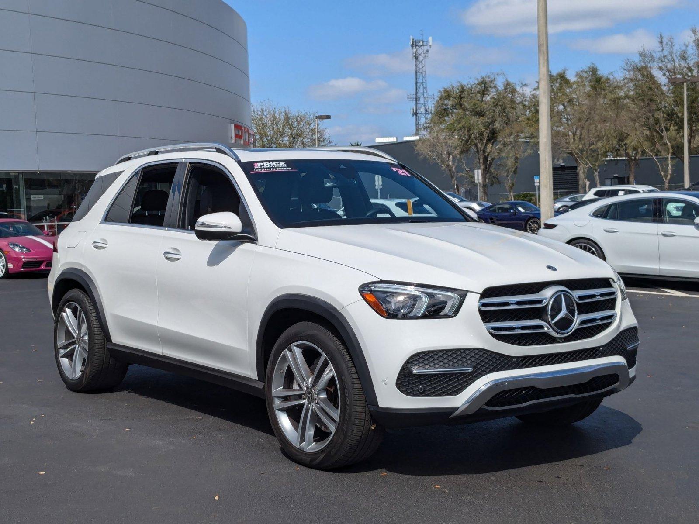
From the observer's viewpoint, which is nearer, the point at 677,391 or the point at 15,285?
the point at 677,391

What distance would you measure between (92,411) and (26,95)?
3156 centimetres

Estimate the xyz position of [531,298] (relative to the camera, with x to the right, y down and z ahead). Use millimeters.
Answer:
(908, 180, 4113)

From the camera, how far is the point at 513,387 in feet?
13.0

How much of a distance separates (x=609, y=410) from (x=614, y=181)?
63.1 m

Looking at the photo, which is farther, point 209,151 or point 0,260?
point 0,260

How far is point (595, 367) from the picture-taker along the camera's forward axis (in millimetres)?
4230

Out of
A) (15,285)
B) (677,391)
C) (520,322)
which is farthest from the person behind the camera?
(15,285)

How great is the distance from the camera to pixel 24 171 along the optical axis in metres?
34.5

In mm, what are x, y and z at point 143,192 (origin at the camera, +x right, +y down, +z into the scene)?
(-1562, -525, 6250)

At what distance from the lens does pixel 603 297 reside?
4441 millimetres

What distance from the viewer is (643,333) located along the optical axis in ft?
29.5

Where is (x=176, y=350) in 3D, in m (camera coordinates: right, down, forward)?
(-1.16, 0.60, 5.52)

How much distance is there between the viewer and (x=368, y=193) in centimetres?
565

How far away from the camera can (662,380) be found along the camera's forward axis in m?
6.64

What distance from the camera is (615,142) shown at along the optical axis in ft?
182

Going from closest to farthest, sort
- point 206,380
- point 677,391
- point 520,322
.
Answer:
point 520,322 < point 206,380 < point 677,391

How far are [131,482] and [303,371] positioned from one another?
3.56ft

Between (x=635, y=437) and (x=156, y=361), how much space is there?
3.21 m

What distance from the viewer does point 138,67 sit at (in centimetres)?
3856

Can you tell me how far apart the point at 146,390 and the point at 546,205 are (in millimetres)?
13172

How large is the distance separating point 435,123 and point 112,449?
2232 inches
